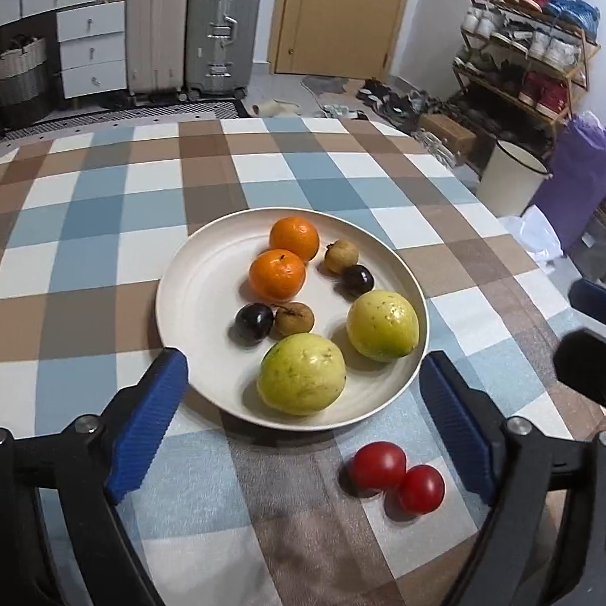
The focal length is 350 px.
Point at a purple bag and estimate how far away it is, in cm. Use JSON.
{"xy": [589, 154], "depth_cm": 90.7}
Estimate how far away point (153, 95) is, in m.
1.536
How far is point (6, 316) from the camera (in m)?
0.205
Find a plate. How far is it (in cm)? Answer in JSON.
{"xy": [203, 288], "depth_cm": 25.9}
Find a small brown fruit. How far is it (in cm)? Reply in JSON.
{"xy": [342, 254], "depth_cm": 28.1}
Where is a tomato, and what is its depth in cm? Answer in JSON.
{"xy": [377, 468], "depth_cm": 16.5}
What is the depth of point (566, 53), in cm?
88.1
